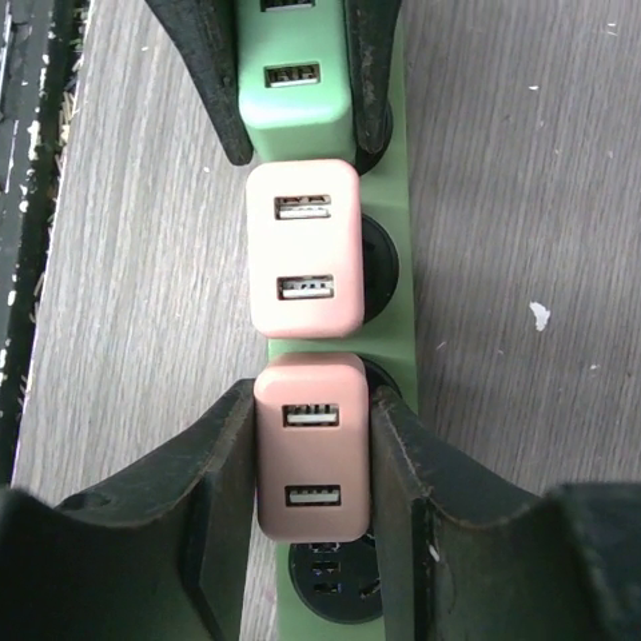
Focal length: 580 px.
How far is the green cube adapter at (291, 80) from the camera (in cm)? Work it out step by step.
Physical size ≈ 2.5 cm
Edge pixels: (238, 82), (349, 79)
Apparent size = sqrt((349 - 238)^2 + (82 - 79)^2) = 111 px
Distance from the camera = focal length * physical size / apparent size = 580 * 2.5 / 111 = 13.1 cm
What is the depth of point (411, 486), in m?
0.08
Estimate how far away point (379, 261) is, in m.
0.17
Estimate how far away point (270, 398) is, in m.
0.13
